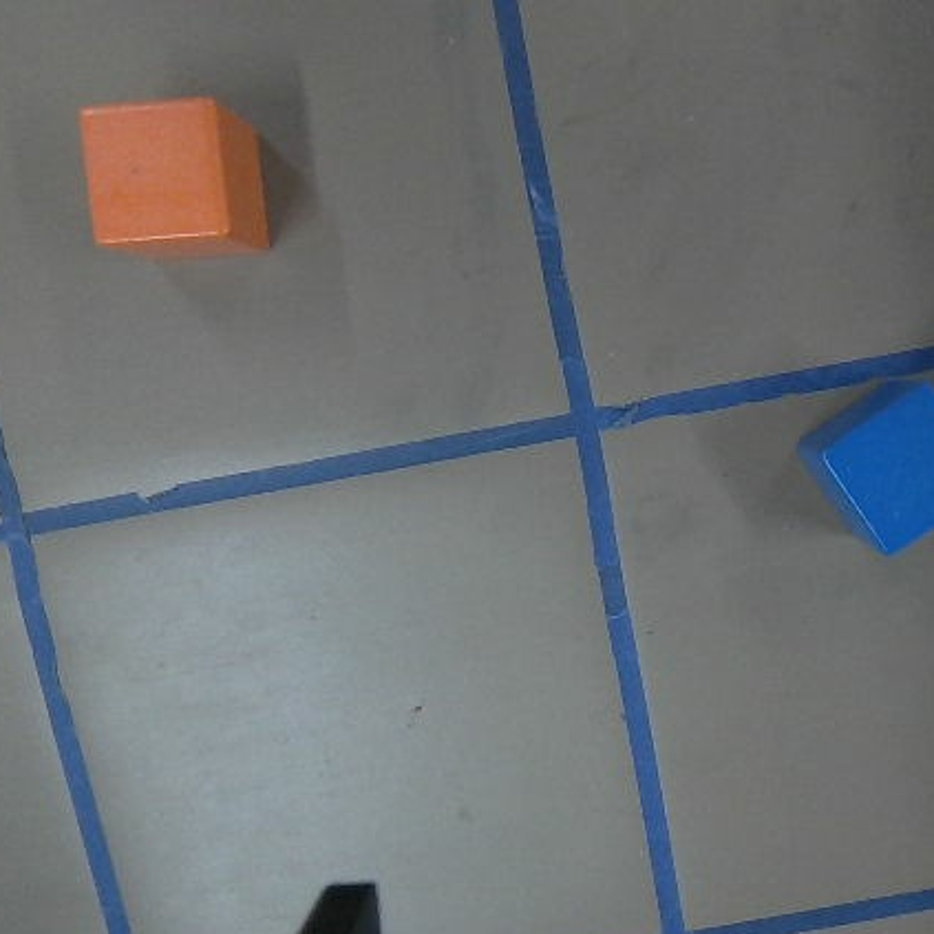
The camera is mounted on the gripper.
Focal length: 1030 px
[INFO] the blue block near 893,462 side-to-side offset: right by 9.3 centimetres
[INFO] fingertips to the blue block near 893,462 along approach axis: 23.2 centimetres
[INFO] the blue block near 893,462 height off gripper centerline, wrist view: up by 5.8 centimetres
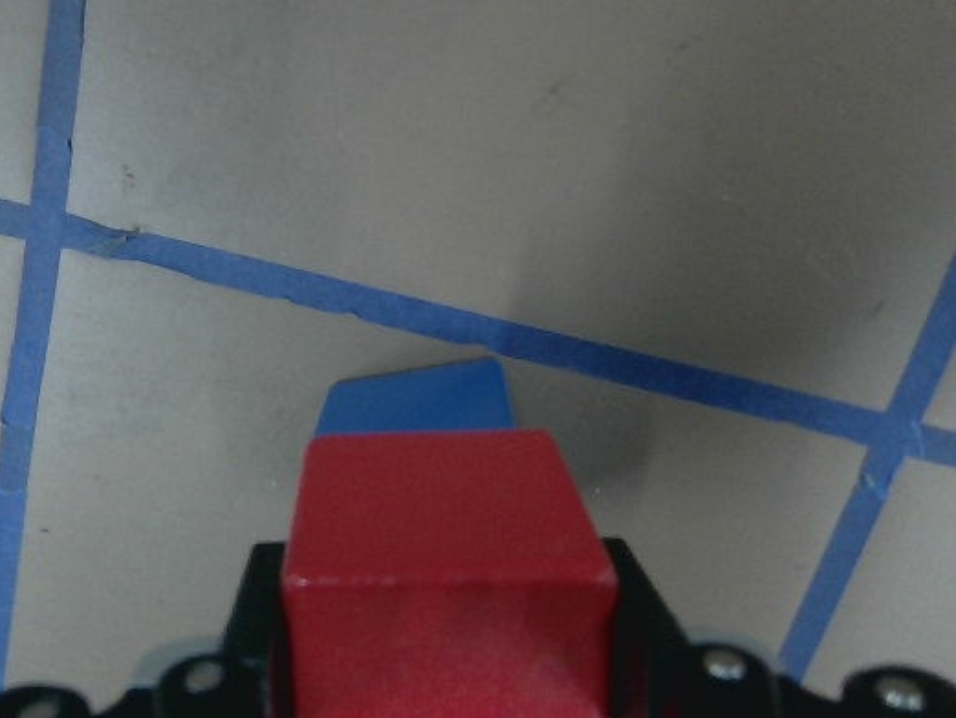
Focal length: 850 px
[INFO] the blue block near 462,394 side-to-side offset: right by 1.0 centimetres
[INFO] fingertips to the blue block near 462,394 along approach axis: 5.7 centimetres
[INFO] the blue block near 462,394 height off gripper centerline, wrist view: up by 2.3 centimetres
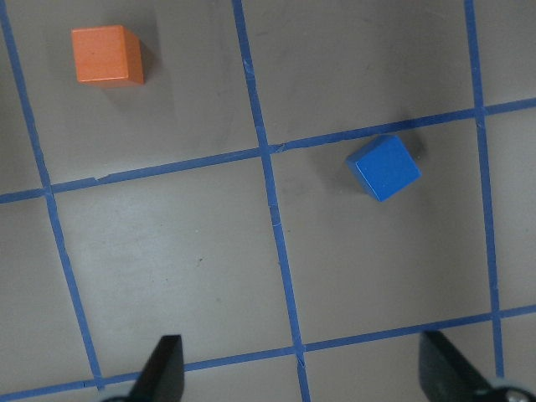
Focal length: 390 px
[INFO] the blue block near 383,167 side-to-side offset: right by 9.9 centimetres
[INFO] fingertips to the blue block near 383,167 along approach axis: 22.9 centimetres
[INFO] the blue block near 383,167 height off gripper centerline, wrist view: up by 6.5 centimetres
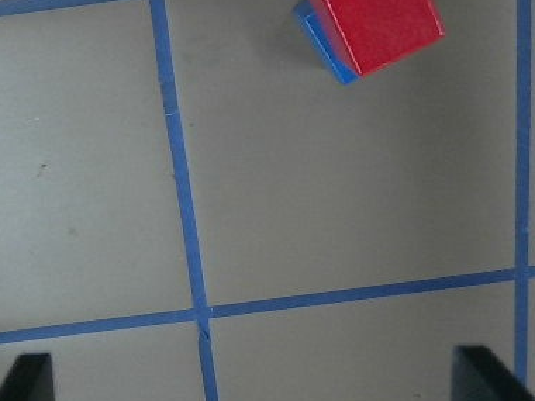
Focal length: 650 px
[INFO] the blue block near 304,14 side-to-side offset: right by 4.9 centimetres
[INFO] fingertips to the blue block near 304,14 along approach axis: 23.7 centimetres
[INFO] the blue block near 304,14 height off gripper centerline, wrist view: up by 9.9 centimetres
